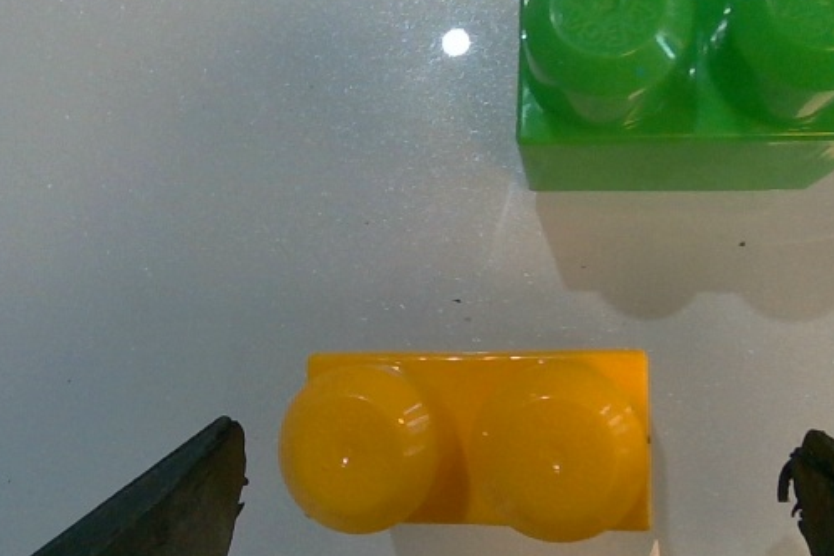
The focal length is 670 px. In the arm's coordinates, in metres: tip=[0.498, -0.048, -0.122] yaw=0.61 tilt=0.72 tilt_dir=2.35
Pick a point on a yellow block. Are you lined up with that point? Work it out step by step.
Yellow block: pixel (528, 442)
Where the gripper would land, going straight down: (512, 447)
Error right in the image ≈ 0.003 m
Error up in the image ≈ 0.000 m
Image right, in the arm's axes = (cos(yaw), sin(yaw)) = (cos(0.61), sin(0.61)) = (0.820, 0.573)
Image up, in the arm's axes = (-sin(yaw), cos(yaw)) = (-0.573, 0.820)
Move = error right * image right + error up * image up = 0.003 * (0.820, 0.573) + 0.000 * (-0.573, 0.820) = (0.002, 0.002) m
New position = tip + move = (0.498, -0.048) + (0.002, 0.002) = (0.500, -0.046) m
Distance to move = sqrt(0.002^2 + 0.002^2) = 0.003 m
Lined up (within 0.02 m)? 0.003 < 0.02, so yes
